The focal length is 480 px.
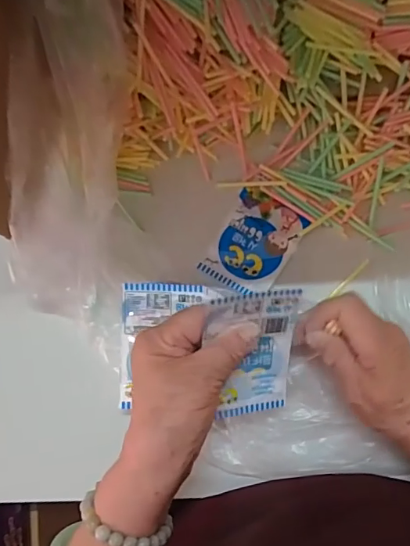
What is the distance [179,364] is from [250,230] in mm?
159

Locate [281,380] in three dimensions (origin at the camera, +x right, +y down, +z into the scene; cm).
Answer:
(5.9, 8.2, 35.4)

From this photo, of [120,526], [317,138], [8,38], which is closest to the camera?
[120,526]

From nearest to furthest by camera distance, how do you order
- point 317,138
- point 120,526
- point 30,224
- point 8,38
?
point 120,526 < point 8,38 < point 30,224 < point 317,138

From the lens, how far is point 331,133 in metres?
0.421

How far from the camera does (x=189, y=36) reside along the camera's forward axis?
389mm

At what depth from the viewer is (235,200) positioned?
433 millimetres

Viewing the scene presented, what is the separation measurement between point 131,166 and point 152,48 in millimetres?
94

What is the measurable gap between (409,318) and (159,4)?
30.3 centimetres

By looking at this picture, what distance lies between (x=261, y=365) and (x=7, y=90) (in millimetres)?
248

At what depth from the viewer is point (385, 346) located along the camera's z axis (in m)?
0.318

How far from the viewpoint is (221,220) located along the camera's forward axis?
0.432 meters

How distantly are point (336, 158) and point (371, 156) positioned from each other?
0.096 ft

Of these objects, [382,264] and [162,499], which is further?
[382,264]

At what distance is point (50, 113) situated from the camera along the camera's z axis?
1.213ft

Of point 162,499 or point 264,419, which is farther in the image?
point 264,419

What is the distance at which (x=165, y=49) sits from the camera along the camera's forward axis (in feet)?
1.315

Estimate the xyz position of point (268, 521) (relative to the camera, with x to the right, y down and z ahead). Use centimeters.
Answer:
(4.4, 16.9, 30.4)

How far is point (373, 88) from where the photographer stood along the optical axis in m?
0.414

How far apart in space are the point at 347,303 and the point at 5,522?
512mm

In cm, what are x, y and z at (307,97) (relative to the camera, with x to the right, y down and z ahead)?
(8.7, -14.3, 42.2)

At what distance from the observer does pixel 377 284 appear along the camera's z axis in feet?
1.309

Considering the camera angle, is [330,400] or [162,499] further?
[330,400]
